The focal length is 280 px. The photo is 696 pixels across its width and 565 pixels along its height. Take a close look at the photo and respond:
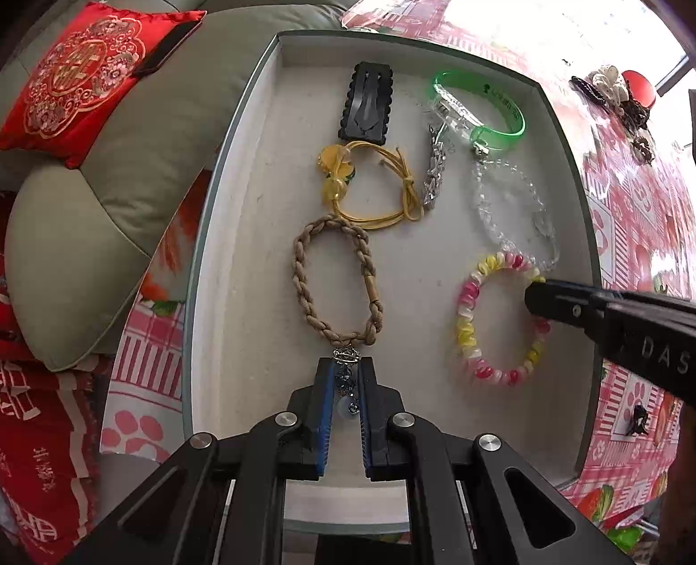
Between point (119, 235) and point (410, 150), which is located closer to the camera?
point (410, 150)

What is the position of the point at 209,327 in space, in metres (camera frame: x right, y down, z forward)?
(-0.064, 0.020, 0.115)

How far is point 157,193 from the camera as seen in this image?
0.27 m

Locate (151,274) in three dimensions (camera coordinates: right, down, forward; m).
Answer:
(-0.098, -0.005, 0.114)

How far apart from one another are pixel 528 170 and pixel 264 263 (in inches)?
7.33

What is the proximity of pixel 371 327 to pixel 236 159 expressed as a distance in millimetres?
109

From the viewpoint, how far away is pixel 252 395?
0.406 ft

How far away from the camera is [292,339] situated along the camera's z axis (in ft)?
0.42

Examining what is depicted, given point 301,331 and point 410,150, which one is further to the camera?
point 410,150

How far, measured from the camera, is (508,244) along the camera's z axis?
0.470ft

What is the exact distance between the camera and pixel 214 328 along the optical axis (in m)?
0.12

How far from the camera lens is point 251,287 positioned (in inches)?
5.22

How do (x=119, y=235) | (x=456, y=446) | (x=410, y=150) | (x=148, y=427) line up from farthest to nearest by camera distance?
(x=119, y=235), (x=410, y=150), (x=148, y=427), (x=456, y=446)

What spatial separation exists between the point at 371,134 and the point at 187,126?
0.920 feet

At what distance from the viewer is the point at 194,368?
0.327 ft

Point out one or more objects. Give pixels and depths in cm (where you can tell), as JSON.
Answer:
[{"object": "brown braided bracelet", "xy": [334, 280]}, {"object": "red cushion", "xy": [83, 74]}, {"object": "silver clip", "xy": [433, 177], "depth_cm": 14.4}, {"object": "beige sofa", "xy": [96, 168]}, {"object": "black hair clip", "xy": [366, 103], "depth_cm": 15.1}, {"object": "clear bead bracelet", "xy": [510, 213]}]

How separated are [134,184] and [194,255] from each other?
11.14 inches

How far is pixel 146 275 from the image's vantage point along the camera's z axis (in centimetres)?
11.1
